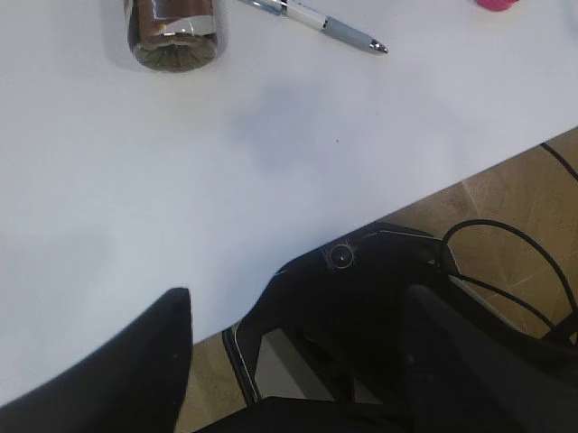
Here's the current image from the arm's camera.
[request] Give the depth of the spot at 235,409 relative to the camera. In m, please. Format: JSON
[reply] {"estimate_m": 1.095}
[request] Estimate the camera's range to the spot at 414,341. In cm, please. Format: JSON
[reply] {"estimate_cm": 10.8}
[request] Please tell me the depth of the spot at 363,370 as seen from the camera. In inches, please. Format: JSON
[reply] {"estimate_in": 25.0}
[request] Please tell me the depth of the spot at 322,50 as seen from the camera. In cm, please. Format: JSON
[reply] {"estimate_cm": 35.4}
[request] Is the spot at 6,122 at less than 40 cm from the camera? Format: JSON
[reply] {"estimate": true}
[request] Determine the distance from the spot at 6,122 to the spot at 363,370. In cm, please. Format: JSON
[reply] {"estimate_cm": 53.4}
